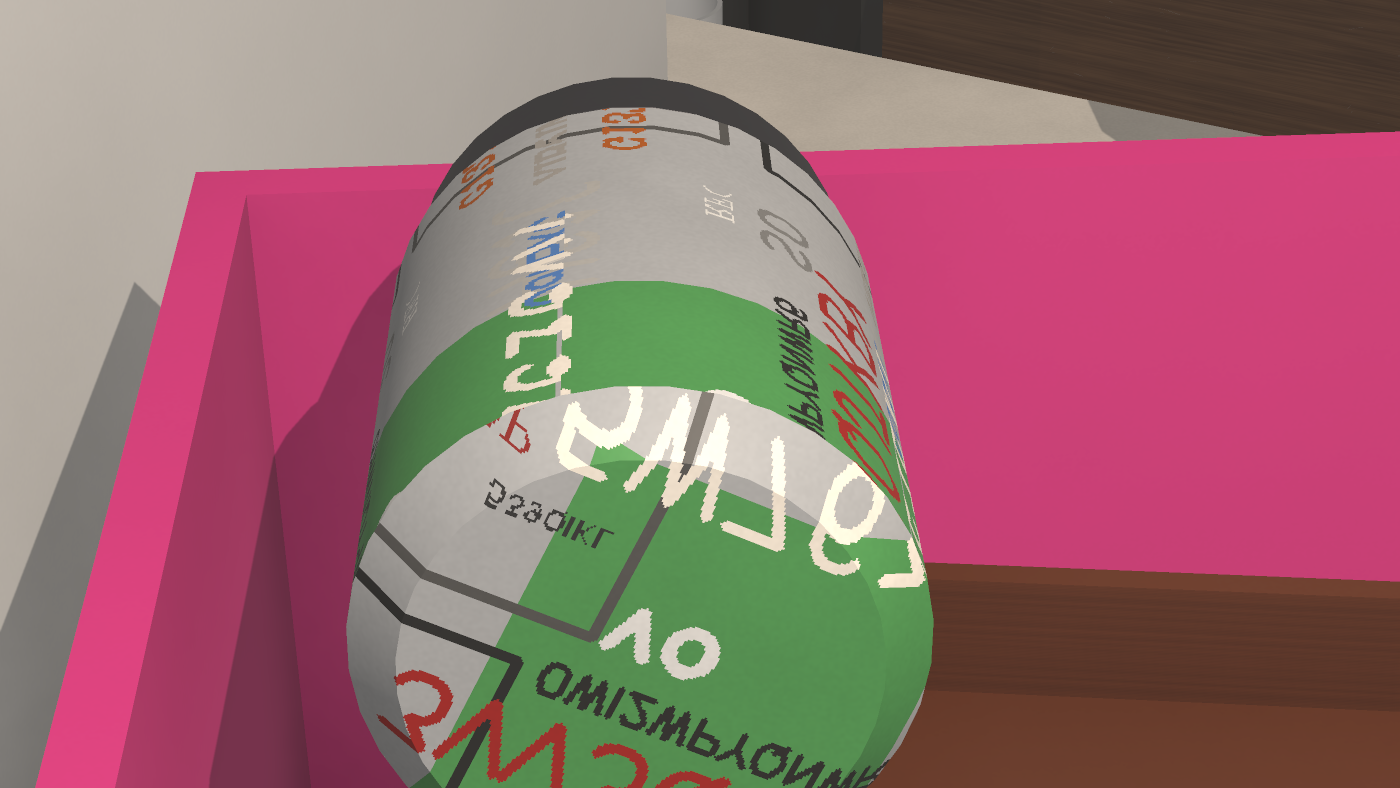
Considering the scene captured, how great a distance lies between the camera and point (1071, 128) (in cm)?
73.4

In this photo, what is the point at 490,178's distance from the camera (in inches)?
14.86

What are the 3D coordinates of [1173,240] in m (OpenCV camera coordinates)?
(0.075, -0.024, 0.446)

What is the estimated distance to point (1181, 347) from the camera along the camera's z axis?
45.6 cm

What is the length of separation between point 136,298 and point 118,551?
13.8 cm

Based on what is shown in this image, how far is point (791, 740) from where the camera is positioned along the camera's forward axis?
0.329 meters

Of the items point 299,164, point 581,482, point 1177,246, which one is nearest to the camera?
point 581,482

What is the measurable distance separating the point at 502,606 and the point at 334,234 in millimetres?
135

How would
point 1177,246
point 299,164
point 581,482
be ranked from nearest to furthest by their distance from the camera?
point 581,482 → point 1177,246 → point 299,164

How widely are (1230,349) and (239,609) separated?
16.3 cm

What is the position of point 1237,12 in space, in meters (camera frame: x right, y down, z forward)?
(0.525, -0.372, 2.768)

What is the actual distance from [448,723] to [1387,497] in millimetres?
206

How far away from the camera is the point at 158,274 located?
0.486 metres

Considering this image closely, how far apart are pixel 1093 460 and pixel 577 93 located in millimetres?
119

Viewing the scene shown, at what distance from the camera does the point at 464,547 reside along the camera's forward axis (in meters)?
0.315

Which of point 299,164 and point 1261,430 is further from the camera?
point 299,164

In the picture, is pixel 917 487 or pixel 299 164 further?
pixel 299 164

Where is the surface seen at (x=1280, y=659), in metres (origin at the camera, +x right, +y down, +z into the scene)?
(0.083, 0.038, 0.404)

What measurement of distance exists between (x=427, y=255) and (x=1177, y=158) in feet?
0.426

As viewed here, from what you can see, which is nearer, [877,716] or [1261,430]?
[877,716]

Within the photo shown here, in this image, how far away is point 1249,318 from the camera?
0.454m

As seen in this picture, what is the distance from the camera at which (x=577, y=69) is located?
0.655m

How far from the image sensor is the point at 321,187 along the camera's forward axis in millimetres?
437
